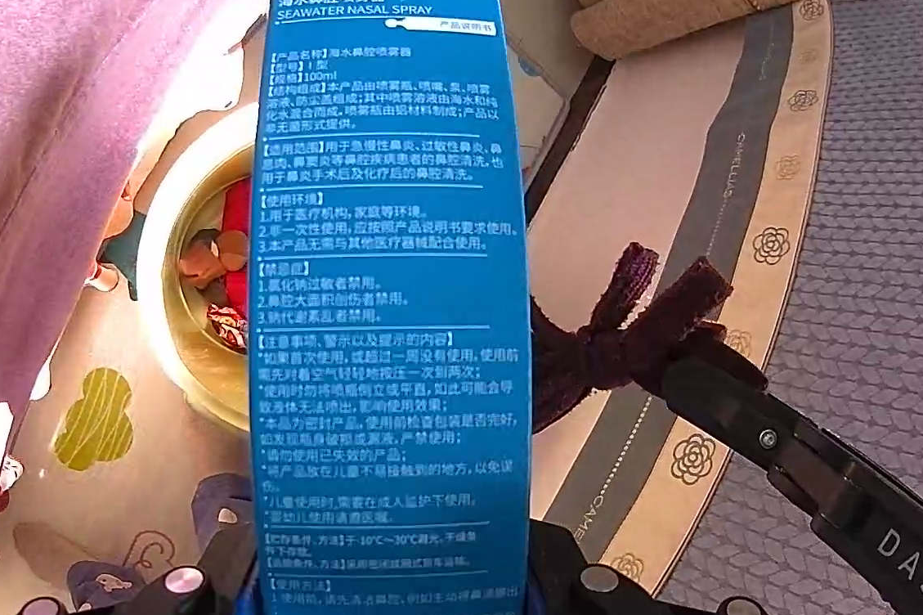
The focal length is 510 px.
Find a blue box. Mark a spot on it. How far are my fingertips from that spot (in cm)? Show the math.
Where the fingertips would meet: pixel (391, 493), depth ≈ 13.1 cm
Blue box: pixel (390, 322), depth ≈ 7.6 cm
Ahead = object depth - fingertip depth = 7.6 - 13.1 = -5.5 cm
Right of the fingertips ≈ 0.0 cm
Down from the fingertips ≈ -4.1 cm
Distance = √(ahead² + right² + down²) = √((-5.5)² + 0.0² + (-4.1)²) = 6.9 cm
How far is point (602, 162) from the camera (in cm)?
62.1
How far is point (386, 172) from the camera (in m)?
0.076
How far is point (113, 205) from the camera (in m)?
0.259
